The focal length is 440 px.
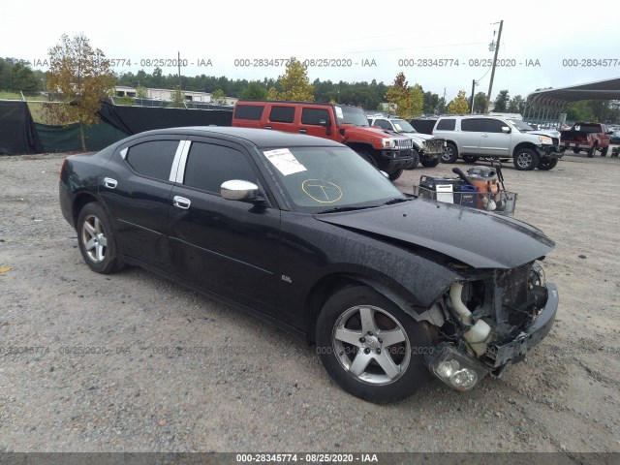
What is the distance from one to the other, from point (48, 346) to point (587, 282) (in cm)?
529

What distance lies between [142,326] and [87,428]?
1208 millimetres

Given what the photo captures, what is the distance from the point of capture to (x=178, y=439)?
95.0 inches

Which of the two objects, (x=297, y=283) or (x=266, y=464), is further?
(x=297, y=283)

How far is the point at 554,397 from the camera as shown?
287 centimetres

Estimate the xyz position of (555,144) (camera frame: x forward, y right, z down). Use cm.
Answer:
(1636, 908, -324)

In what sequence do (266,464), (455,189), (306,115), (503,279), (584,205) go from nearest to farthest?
(266,464) < (503,279) < (455,189) < (584,205) < (306,115)

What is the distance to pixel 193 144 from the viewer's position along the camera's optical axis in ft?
12.6

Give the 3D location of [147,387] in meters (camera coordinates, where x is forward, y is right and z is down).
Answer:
(2.83, -1.04, 1.00)

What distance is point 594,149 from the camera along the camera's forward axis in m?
24.4

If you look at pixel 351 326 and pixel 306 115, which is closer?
pixel 351 326

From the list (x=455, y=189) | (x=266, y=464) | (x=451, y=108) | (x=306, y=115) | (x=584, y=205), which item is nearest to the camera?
(x=266, y=464)

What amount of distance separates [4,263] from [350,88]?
67.8m

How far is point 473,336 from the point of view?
2492 mm

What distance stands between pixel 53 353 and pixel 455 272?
2.82m

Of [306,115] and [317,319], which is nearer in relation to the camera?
[317,319]

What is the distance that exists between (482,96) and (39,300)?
81.9m

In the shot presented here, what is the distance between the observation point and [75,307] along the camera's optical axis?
3881mm

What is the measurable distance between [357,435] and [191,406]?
1008 mm

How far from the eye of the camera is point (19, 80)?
153ft

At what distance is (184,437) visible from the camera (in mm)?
2428

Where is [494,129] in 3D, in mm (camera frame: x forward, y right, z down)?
(16484, 6875, -3843)

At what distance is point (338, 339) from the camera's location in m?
2.81
